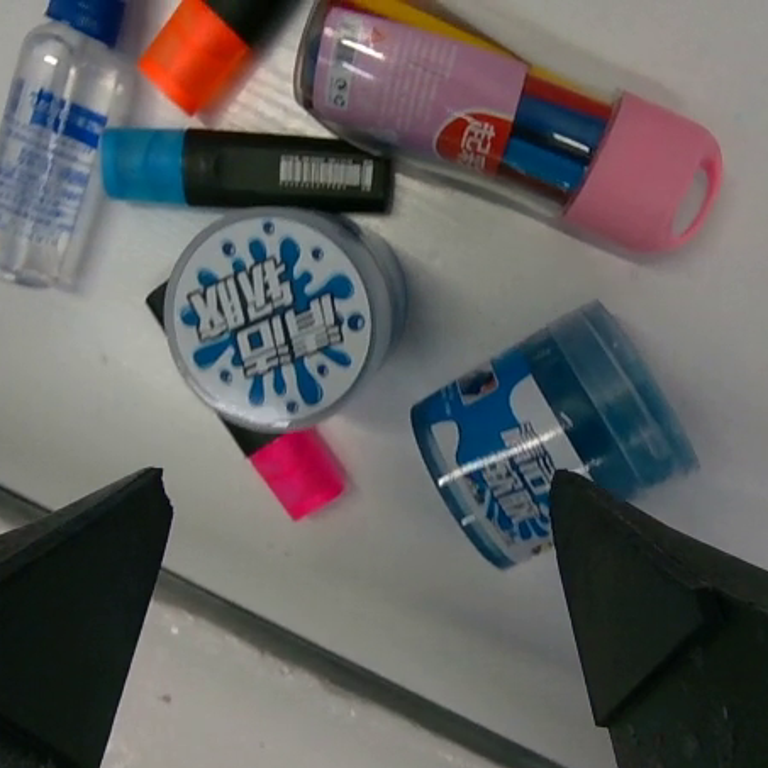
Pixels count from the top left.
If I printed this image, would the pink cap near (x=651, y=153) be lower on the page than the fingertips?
No.
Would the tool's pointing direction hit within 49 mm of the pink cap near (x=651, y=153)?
No.
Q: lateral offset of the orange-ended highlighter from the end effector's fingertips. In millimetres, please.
57 mm to the left.
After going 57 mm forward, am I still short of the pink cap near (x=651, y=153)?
Yes.
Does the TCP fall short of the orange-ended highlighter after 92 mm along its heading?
Yes.
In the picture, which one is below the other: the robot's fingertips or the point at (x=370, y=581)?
The point at (x=370, y=581).
